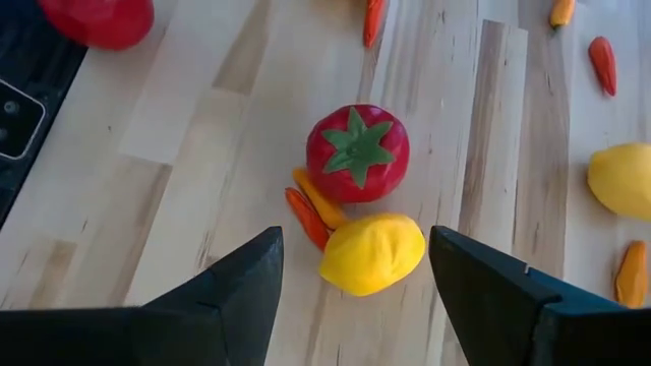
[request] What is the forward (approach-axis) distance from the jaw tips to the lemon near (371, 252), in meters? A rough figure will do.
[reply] 0.07 meters
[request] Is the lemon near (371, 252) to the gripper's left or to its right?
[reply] Right
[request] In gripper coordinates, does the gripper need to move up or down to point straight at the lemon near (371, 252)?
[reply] Down
